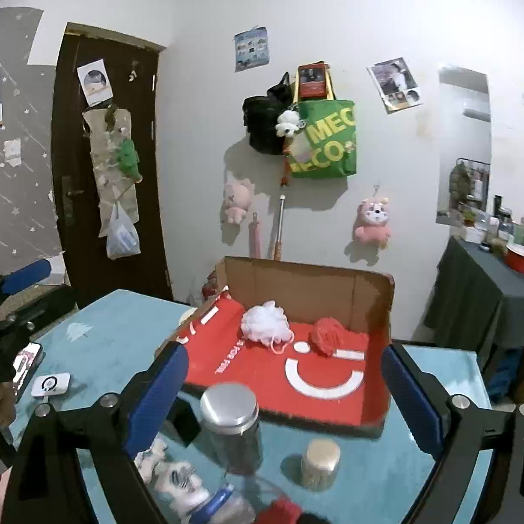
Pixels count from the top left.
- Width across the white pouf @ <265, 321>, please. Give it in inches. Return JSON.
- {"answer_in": 3.9}
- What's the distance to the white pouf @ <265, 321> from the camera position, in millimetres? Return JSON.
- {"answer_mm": 481}
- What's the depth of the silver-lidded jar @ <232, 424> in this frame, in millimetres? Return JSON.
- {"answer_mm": 206}
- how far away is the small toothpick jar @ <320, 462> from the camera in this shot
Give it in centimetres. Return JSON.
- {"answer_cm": 20.9}
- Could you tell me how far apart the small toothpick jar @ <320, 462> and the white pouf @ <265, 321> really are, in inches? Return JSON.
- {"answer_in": 11.7}
